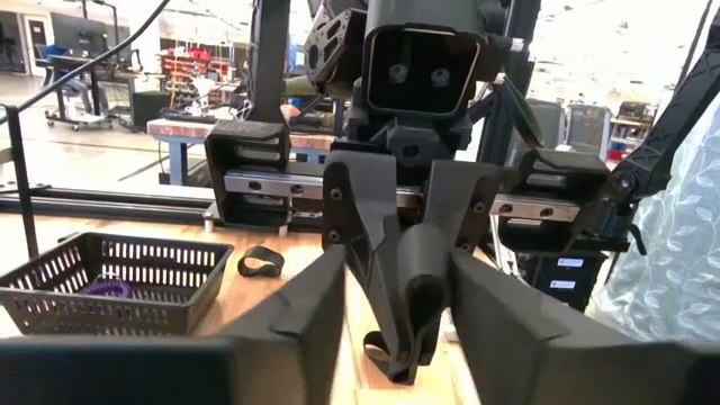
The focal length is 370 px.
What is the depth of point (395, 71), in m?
0.159
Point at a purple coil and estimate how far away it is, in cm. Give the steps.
Pixel: (108, 287)
Endpoints: (89, 286), (131, 289)
Span in pixels = sqrt((131 - 89)^2 + (289 - 286)^2) = 42 px
Real span ≈ 3.8 cm
Distance = focal length * real span / span in pixels = 370 * 3.8 / 42 = 33.5 cm
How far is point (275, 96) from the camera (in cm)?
48.7
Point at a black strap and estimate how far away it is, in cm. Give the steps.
Pixel: (259, 252)
Endpoints: (260, 275), (261, 246)
Span in pixels = sqrt((261 - 260)^2 + (275 - 246)^2) = 29 px
Real span ≈ 3.5 cm
Distance = focal length * real span / span in pixels = 370 * 3.5 / 29 = 44.7 cm
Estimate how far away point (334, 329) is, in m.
0.084
